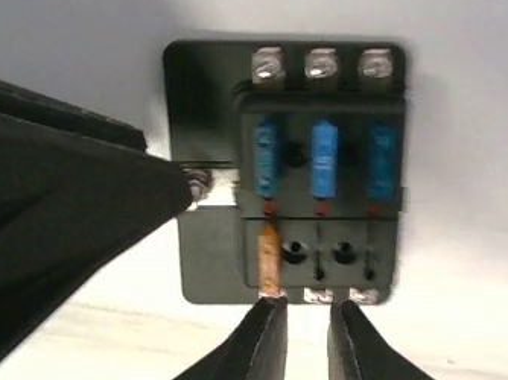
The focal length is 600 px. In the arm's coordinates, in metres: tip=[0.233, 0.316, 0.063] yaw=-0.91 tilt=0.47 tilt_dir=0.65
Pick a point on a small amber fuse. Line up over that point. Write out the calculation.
Small amber fuse: at (268, 239)
Spot straight below the gripper: (298, 261)
Gap right in the picture: about -0.008 m
Gap up in the picture: about 0.009 m
Picture right, in the arm's axes = (cos(yaw), sin(yaw)) = (cos(-0.91), sin(-0.91)) = (0.614, -0.790)
Picture up, in the arm's axes = (-sin(yaw), cos(yaw)) = (0.790, 0.614)
Move = gap right * picture right + gap up * picture up = -0.008 * (0.614, -0.790) + 0.009 * (0.790, 0.614) = (0.002, 0.012) m
Goal = tip + move = (0.233, 0.316) + (0.002, 0.012) = (0.235, 0.328) m
Length of the move = sqrt(0.002^2 + 0.012^2) = 0.012 m
Lined up before moving (within 0.02 m)? 0.012 < 0.02, so yes
